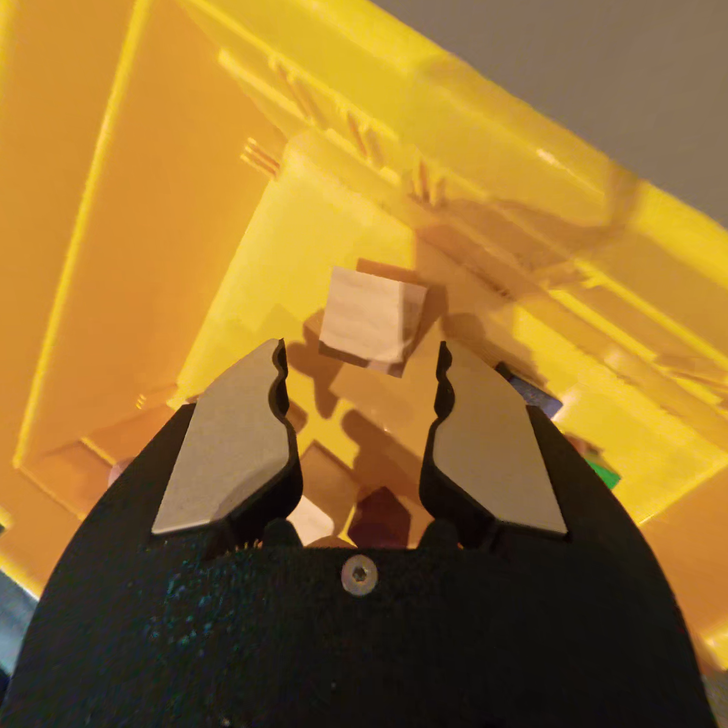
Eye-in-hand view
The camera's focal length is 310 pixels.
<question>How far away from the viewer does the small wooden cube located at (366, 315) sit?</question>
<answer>I'd say 13.3 cm.</answer>
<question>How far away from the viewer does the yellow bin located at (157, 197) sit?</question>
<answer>I'd say 11.9 cm.</answer>
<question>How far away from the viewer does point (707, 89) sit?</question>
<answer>I'd say 13.6 cm.</answer>
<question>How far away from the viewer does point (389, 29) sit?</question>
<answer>I'd say 5.2 cm.</answer>
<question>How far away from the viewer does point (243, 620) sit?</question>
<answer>I'd say 4.4 cm.</answer>
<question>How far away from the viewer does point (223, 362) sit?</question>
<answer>I'd say 19.3 cm.</answer>
